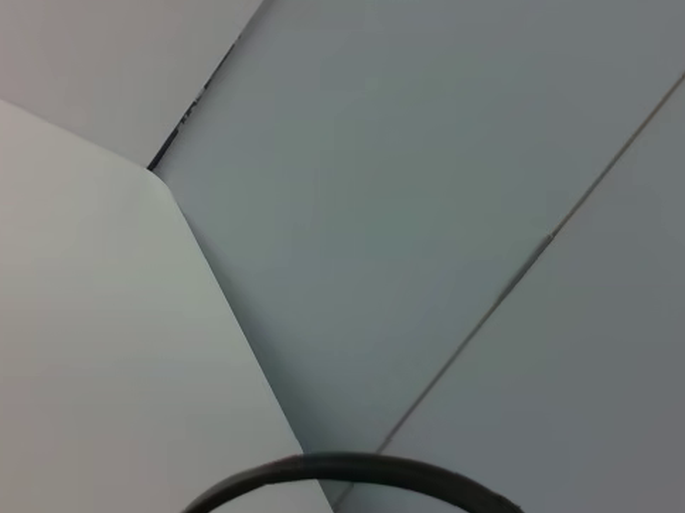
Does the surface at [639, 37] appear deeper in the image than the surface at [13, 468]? yes
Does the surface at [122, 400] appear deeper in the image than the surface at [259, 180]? no
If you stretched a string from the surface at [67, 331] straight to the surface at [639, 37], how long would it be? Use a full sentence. The actual distance between the surface at [67, 331] and the surface at [639, 37] is close to 35.9 cm.
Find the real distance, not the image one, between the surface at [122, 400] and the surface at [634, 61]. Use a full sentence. The estimated distance from the surface at [634, 61] to the surface at [122, 400] is 33.6 cm.
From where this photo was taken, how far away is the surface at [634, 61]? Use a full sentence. The range from the camera to the surface at [634, 61] is 47.3 cm.
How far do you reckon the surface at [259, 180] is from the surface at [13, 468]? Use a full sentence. A straight line from the surface at [259, 180] to the surface at [13, 468] would be 36.3 cm long.
